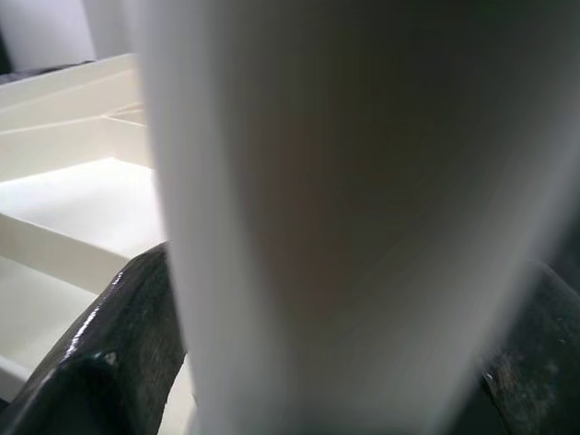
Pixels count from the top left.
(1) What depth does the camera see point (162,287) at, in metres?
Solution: Around 0.070 meters.
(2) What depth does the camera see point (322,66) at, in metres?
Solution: Around 0.052 meters.
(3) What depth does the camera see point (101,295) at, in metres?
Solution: Around 0.069 meters.
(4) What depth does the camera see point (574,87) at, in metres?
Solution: Around 0.086 meters.
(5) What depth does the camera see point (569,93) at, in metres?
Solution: Around 0.085 meters.
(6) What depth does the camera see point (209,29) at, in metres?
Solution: Around 0.062 meters.
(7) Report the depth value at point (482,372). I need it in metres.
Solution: Around 0.074 meters.
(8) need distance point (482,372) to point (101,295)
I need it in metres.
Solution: Around 0.075 meters.
